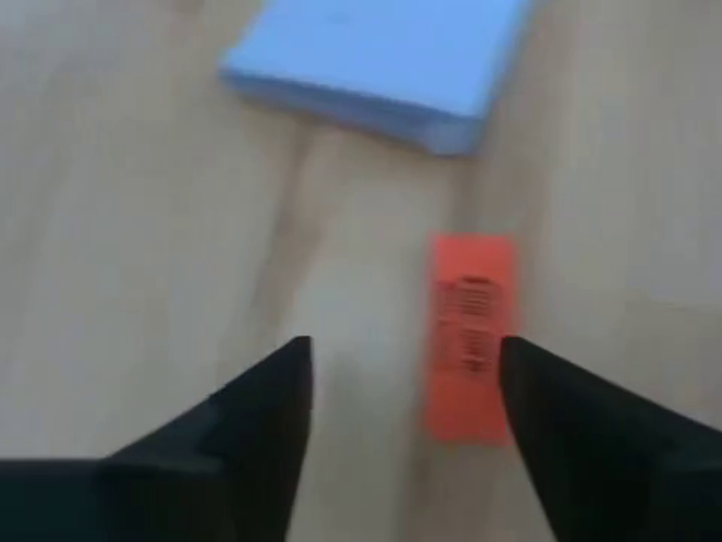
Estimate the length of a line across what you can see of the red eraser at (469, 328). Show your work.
Actual size ≈ 5.2 cm
Edge pixels: (467, 442), (472, 233)
Size in pixels = √((472 − 467)² + (442 − 233)²) = 209 px
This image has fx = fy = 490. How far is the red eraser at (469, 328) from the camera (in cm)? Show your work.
Depth = focal length × actual size ÷ size in pixels = 490 × 5.2 ÷ 209 = 12.2 cm
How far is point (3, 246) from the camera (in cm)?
14.8
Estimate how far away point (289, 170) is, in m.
0.14
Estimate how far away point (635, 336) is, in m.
0.12
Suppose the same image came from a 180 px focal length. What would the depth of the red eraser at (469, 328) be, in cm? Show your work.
Depth = focal length × actual size ÷ size in pixels = 180 × 5.2 ÷ 209 = 4.5 cm
